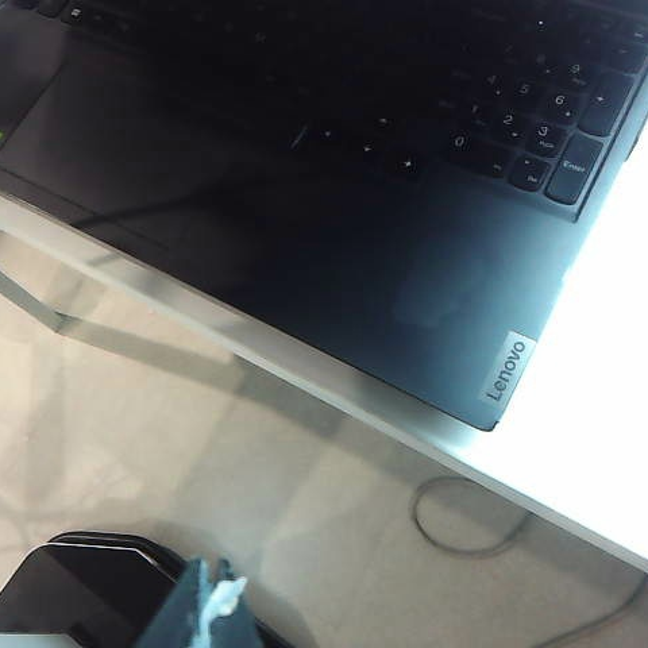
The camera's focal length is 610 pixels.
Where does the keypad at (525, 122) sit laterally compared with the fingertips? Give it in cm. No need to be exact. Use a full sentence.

Lining my fingers up with the keypad at (525, 122) takes a sideways move of 12 centimetres to the right.

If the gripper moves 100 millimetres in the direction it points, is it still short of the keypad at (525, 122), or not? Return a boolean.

True

